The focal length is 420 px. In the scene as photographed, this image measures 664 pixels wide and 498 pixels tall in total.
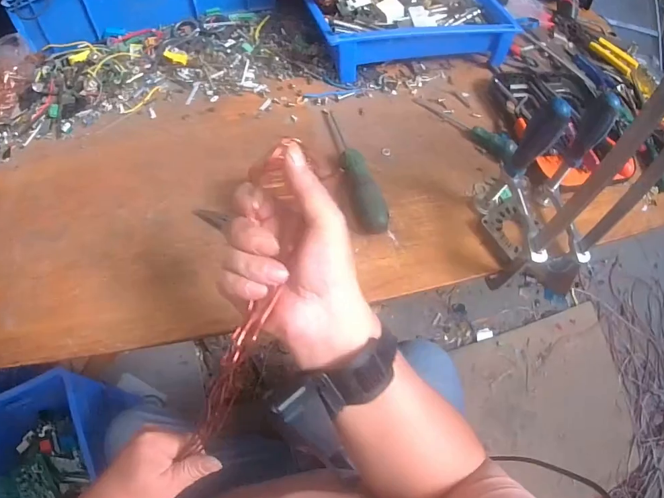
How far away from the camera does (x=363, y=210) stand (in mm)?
464

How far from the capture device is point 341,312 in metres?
0.260

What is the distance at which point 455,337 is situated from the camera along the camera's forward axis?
44.85 inches

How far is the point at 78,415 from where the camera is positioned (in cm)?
63.4

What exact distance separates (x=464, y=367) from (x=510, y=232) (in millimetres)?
721

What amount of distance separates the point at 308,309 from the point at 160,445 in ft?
0.546

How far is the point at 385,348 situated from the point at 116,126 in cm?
49.5

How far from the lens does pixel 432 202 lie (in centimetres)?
48.5

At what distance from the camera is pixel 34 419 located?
786 mm

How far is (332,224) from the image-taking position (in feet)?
0.839

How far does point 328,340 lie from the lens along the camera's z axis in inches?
10.19

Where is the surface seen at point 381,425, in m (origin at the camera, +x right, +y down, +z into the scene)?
(0.038, 0.123, 0.272)

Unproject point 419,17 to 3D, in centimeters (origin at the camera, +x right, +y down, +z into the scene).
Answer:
(13.3, -32.6, 51.4)

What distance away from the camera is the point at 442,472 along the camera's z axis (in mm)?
280

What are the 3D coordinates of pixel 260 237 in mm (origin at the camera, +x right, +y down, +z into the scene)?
(-42, -7, 245)

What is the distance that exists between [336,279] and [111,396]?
0.795 metres

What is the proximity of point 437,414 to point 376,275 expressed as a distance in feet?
0.594

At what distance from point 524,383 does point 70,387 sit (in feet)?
3.735
